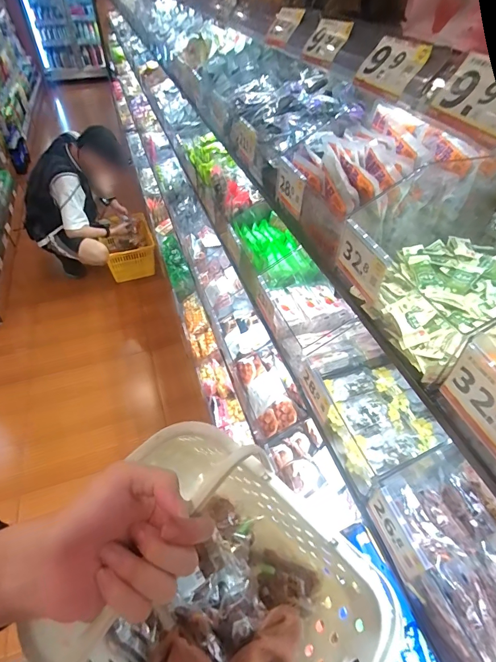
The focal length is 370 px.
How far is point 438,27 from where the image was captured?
17.36 inches

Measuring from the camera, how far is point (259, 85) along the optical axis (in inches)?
38.64

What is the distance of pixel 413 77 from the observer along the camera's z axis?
407 millimetres

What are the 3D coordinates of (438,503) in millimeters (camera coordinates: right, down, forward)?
(244, 221, 479)

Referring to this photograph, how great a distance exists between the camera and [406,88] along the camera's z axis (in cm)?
41.1

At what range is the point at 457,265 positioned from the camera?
20.21 inches

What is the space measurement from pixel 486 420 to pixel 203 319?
121.9cm

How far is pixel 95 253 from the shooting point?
2498 mm

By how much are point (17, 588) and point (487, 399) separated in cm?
37.5

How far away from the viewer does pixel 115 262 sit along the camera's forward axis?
2657 mm

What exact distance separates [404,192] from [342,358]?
0.31 metres

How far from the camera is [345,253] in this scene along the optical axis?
1.623 ft

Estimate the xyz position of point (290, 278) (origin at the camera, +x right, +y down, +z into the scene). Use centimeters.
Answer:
(9.7, -11.9, 84.5)

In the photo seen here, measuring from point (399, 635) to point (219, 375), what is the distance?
2.938ft

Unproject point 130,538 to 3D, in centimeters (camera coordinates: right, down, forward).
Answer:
(-8.0, 14.2, 25.6)

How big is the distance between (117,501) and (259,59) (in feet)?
5.03

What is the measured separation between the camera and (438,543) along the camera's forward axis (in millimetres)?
439

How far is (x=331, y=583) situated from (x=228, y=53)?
156.5 cm

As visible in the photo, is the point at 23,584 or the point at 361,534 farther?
the point at 361,534

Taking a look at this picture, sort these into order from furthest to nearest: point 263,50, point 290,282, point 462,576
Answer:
point 263,50, point 290,282, point 462,576

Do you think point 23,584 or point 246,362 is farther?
point 246,362

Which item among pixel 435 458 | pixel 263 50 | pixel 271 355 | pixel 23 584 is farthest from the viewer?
pixel 263 50

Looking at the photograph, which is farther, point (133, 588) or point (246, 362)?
point (246, 362)
